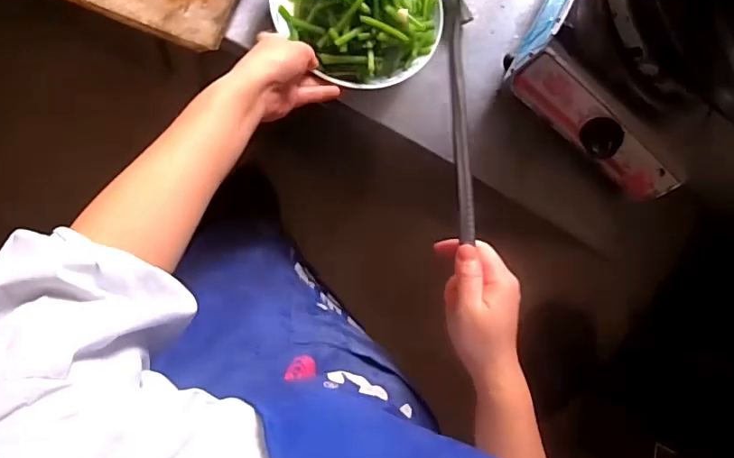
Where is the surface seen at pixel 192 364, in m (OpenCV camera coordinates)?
(-0.139, 0.113, 0.426)

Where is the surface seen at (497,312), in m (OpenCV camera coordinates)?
(0.111, 0.072, 0.458)

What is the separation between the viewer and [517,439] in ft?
1.447

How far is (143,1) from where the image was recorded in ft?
1.662

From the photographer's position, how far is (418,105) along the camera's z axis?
2.021ft

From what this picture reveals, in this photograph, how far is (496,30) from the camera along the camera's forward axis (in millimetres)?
645

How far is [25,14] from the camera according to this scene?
4.741ft

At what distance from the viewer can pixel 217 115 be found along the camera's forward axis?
1.404 feet

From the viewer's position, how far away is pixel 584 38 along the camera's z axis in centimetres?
56.8

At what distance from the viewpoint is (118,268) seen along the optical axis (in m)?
0.321

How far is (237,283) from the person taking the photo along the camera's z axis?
55.8 cm
